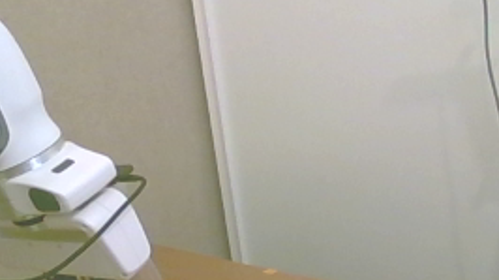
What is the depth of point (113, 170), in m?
0.653
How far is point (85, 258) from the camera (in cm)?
66.9
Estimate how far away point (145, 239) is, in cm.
66.0
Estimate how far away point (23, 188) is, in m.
0.634
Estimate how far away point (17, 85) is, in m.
0.629
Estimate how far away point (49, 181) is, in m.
0.628
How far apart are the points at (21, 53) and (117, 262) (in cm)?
20.0
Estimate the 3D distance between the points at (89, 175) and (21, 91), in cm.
9.2
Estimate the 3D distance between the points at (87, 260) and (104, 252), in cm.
3.1
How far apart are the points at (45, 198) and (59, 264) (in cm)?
9.8
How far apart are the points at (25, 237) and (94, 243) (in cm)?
10.3
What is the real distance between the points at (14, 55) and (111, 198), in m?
0.147
